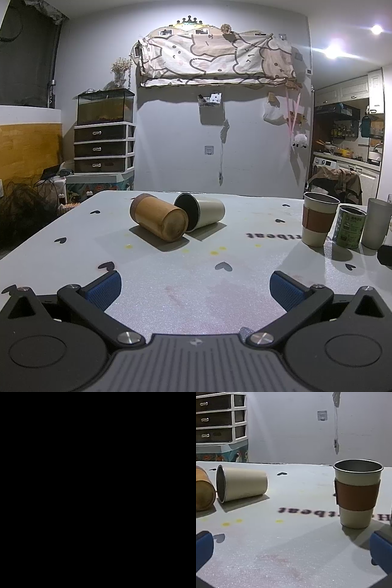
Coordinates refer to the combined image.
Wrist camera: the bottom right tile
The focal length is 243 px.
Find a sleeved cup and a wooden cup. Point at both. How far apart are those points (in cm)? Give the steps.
Sleeved cup: pixel (357, 498), depth ~ 36.7 cm
Wooden cup: pixel (197, 491), depth ~ 46.0 cm
Offset in the image plane ~ 29.3 cm
Depth offset = 46.0 - 36.7 = 9.3 cm
Distance = sqrt(offset in the image plane**2 + depth offset**2) = sqrt(29.3**2 + 9.3**2) = 30.7 cm
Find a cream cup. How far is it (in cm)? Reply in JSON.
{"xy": [241, 487], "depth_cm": 50.2}
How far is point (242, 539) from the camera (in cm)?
37.1
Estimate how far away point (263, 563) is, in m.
0.312
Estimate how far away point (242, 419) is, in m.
1.389
